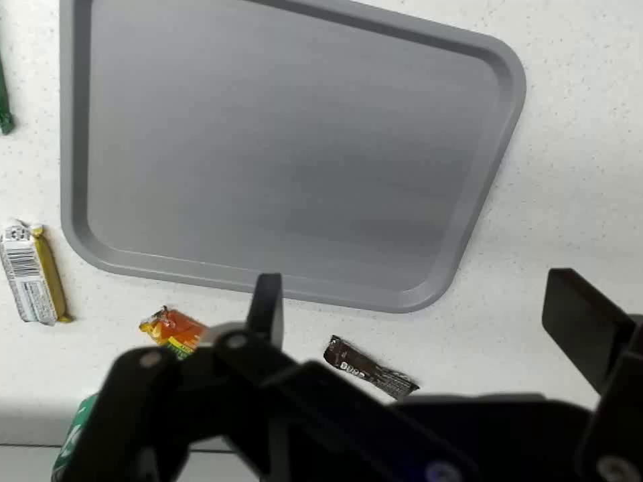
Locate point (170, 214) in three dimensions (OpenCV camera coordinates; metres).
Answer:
(-0.155, -0.027, 0.500)

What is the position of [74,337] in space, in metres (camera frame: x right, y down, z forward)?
(-0.284, 0.110, 0.563)

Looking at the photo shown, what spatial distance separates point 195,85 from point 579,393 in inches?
24.85

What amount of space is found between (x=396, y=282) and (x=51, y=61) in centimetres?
40.6

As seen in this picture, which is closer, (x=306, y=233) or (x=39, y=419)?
(x=306, y=233)

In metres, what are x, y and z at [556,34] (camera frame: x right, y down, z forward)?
(0.218, -0.192, 0.452)

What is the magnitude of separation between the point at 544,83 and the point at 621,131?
10.5 centimetres

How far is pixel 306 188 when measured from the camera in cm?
50.0

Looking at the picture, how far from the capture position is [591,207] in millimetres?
541

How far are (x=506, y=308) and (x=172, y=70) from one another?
18.01 inches

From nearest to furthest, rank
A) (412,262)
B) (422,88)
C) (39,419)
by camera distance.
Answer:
(422,88) < (412,262) < (39,419)

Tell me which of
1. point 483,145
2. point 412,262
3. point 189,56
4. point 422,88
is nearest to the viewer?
point 189,56

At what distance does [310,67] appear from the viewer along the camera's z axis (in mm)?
445

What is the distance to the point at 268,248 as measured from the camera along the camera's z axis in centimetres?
52.8

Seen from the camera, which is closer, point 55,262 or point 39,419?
point 55,262

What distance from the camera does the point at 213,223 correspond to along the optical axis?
50.9 centimetres

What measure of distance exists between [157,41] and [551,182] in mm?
416

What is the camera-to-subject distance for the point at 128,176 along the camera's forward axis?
47.8 cm

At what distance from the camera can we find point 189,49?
43.0cm

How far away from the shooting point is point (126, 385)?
0.319 ft

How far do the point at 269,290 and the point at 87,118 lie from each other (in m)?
0.384

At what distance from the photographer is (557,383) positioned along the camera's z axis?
0.663m

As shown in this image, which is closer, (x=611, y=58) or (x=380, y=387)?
(x=611, y=58)
